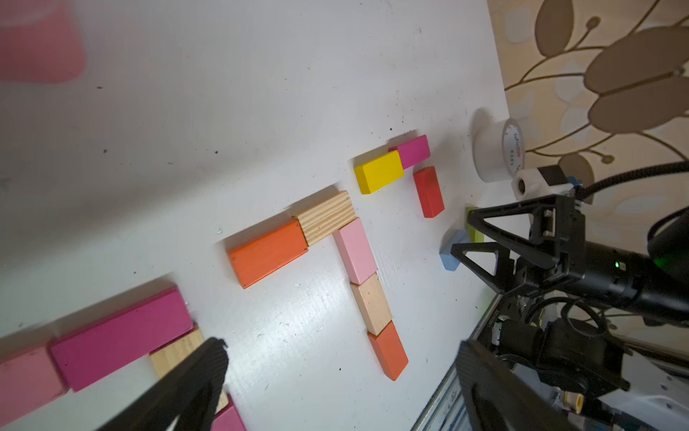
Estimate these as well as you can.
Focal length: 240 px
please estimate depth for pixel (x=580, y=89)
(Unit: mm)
456 mm
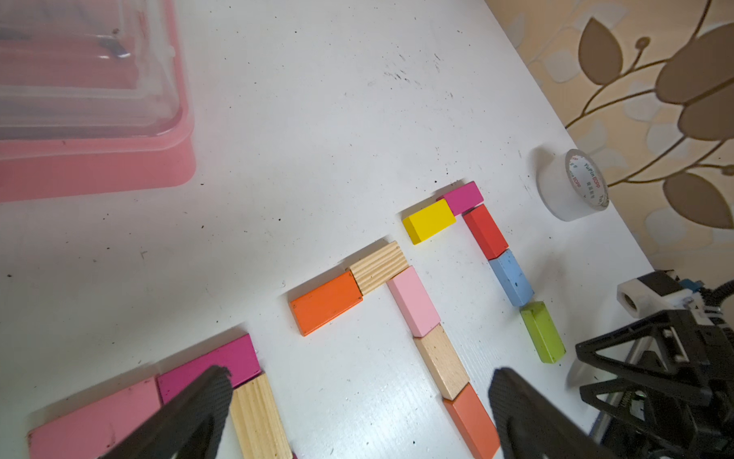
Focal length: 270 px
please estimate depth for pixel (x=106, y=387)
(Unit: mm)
177 mm
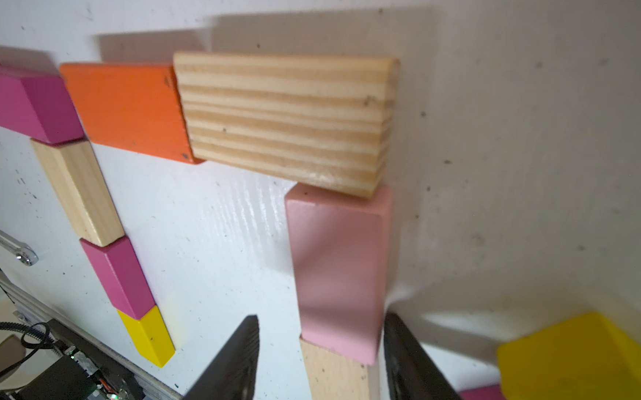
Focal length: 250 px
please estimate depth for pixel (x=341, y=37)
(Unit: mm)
60 mm
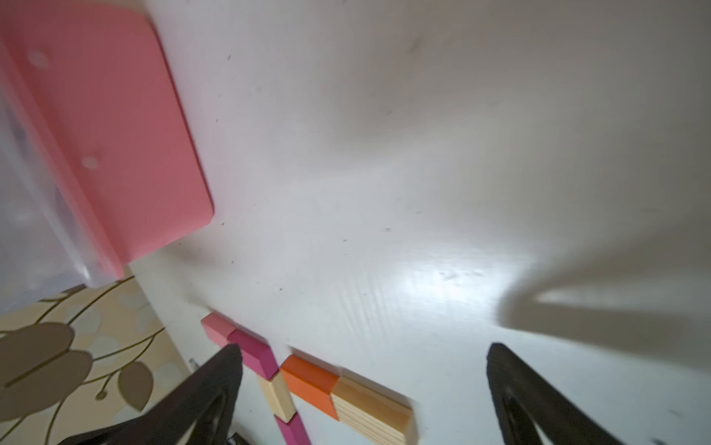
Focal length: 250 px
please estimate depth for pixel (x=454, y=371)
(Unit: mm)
125 mm
